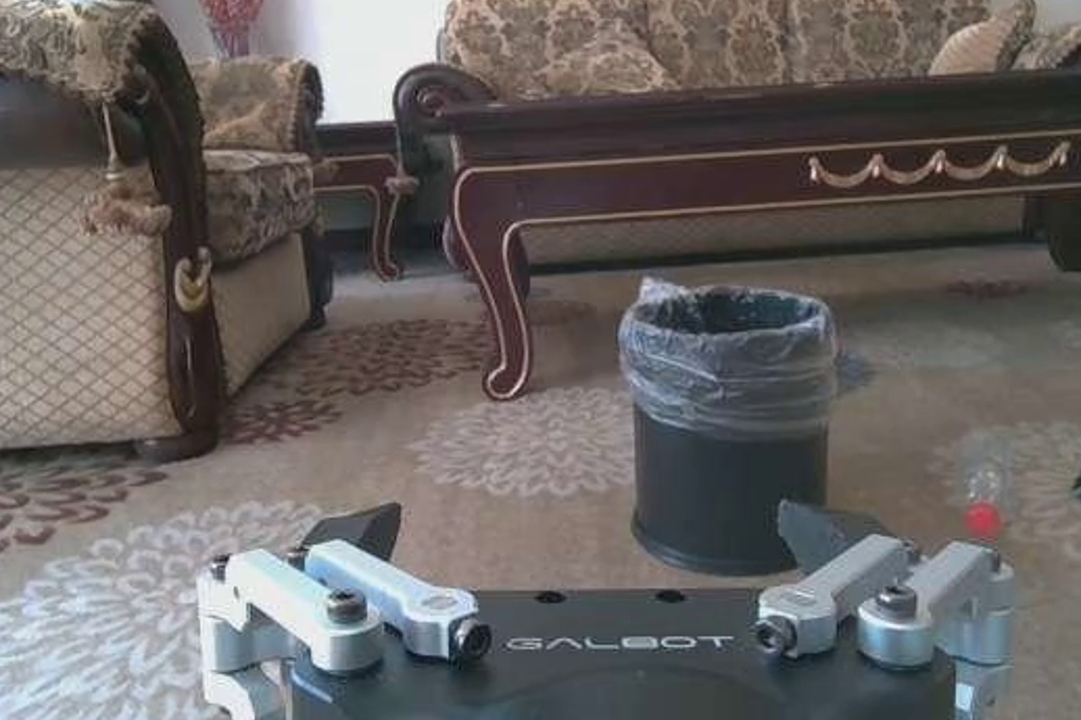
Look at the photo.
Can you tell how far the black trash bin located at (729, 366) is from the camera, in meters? Roughly 0.808 m.
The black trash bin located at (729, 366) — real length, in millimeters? Roughly 340 mm.
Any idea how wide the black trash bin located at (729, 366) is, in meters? Roughly 0.201 m.
